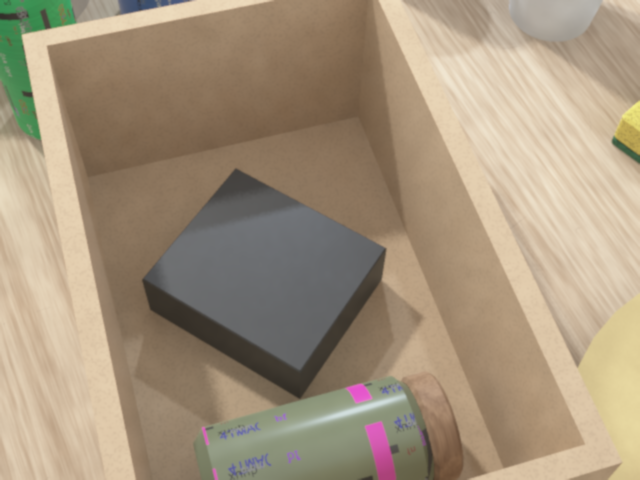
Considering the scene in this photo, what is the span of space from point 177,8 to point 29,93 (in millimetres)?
118

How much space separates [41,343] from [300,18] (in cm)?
23.4

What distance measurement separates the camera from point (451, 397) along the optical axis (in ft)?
1.723

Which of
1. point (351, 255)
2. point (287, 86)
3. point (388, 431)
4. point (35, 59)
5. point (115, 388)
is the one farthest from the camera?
point (287, 86)

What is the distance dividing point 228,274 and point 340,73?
0.496ft

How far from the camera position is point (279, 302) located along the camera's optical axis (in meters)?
0.513

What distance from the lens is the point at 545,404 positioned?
42.3 cm

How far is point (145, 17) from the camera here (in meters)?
0.511

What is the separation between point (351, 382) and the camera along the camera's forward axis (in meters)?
0.529

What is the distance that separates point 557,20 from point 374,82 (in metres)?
0.162

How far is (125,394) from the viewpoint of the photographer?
17.50 inches

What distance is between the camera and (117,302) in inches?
21.73

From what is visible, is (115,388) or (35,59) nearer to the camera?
(115,388)

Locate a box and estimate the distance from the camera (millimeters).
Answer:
(265, 281), 519 millimeters

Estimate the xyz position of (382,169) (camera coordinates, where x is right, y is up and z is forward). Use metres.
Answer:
(0.039, 0.044, 0.600)

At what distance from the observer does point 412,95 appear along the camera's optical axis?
504 mm

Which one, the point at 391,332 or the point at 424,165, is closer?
the point at 424,165

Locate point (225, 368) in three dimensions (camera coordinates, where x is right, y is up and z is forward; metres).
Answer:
(-0.052, -0.071, 0.531)
